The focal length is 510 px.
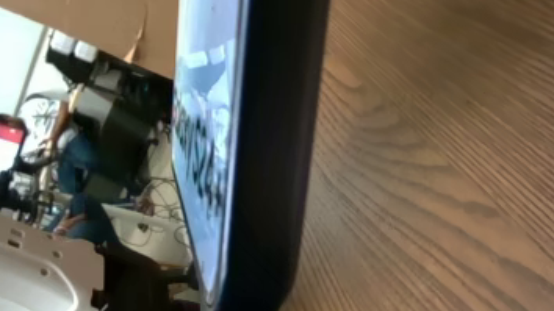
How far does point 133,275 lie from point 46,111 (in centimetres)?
371.5

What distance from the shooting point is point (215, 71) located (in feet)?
0.180

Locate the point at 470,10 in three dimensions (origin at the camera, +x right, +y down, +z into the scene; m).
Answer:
(0.133, -0.101, 0.366)

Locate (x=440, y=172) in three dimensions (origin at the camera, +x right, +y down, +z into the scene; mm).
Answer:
(106, 11, 341)

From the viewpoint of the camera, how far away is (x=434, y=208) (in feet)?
1.102

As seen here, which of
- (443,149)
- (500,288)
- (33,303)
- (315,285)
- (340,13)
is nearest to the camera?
(500,288)

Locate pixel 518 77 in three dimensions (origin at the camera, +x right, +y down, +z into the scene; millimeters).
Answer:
(142, -46, 314)

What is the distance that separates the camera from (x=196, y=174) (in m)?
0.069

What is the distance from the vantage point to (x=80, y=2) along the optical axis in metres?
0.781

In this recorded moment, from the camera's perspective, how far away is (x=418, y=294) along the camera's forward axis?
32.3 centimetres

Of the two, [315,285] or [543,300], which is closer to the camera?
[543,300]

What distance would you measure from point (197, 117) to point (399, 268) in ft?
0.982

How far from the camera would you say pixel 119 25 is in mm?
820

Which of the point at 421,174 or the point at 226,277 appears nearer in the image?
the point at 226,277

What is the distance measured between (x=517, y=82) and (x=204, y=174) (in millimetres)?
298

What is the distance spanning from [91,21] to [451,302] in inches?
27.99

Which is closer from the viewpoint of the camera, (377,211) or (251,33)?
(251,33)

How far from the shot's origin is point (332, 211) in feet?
1.393

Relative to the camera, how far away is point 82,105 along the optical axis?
3461mm

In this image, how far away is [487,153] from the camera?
31.5 centimetres

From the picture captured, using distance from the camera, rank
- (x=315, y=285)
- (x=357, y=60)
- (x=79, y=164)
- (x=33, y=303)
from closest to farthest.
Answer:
(x=33, y=303)
(x=315, y=285)
(x=357, y=60)
(x=79, y=164)

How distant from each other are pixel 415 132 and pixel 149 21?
0.590 metres

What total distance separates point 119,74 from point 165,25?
2.860 m
